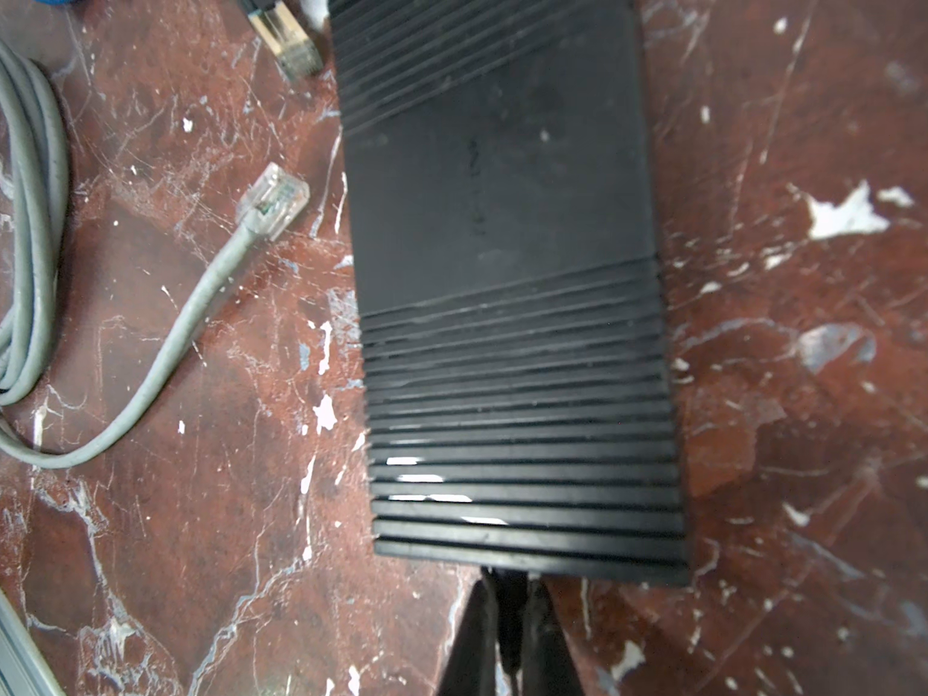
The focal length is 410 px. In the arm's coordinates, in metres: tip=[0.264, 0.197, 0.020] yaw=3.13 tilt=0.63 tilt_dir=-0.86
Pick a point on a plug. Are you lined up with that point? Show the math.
Plug: pixel (272, 201)
Going straight down, the gripper lands at: (523, 570)
Offset right in the picture ≈ -0.075 m
Offset up in the picture ≈ 0.097 m
Picture right, in the arm's axes = (cos(yaw), sin(yaw)) = (cos(3.13), sin(3.13)) = (-1.000, 0.012)
Picture up, in the arm's axes = (-sin(yaw), cos(yaw)) = (-0.012, -1.000)
Move = offset right * picture right + offset up * picture up = -0.075 * (-1.000, 0.012) + 0.097 * (-0.012, -1.000) = (0.074, -0.098) m
Goal = tip + move = (0.264, 0.197) + (0.074, -0.098) = (0.338, 0.099) m
Length of the move = sqrt(0.074^2 + (-0.098)^2) = 0.123 m
Lined up (within 0.02 m)? 0.123 >= 0.02, so no
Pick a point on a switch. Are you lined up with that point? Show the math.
Switch: pixel (505, 219)
Going straight down, the gripper lands at: (523, 570)
Offset right in the picture ≈ 0.007 m (measured parallel to the ground, though from here the point appears left of the landing spot)
Offset up in the picture ≈ 0.077 m
Picture right, in the arm's axes = (cos(yaw), sin(yaw)) = (cos(3.13), sin(3.13)) = (-1.000, 0.012)
Picture up, in the arm's axes = (-sin(yaw), cos(yaw)) = (-0.012, -1.000)
Move = offset right * picture right + offset up * picture up = 0.007 * (-1.000, 0.012) + 0.077 * (-0.012, -1.000) = (-0.008, -0.077) m
Goal = tip + move = (0.264, 0.197) + (-0.008, -0.077) = (0.256, 0.120) m
Length of the move = sqrt((-0.008)^2 + (-0.077)^2) = 0.077 m
Lined up (within 0.02 m)? 0.077 >= 0.02, so no
